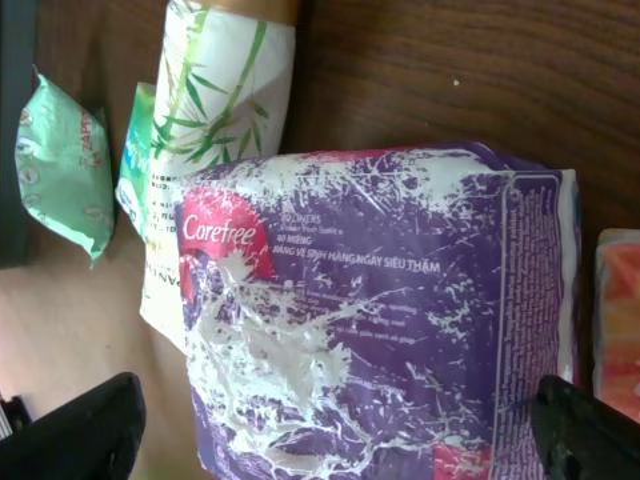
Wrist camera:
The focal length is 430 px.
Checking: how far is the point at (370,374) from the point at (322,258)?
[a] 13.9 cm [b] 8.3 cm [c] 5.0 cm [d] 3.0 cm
d
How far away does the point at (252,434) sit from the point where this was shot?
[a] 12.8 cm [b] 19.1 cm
a
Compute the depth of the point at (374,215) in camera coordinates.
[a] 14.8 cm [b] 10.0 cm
b
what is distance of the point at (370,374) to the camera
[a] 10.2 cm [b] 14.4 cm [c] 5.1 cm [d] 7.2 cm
a
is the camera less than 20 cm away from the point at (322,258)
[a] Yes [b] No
a
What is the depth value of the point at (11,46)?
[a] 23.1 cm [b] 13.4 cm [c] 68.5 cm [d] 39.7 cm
d
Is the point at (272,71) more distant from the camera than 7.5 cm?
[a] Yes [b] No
a
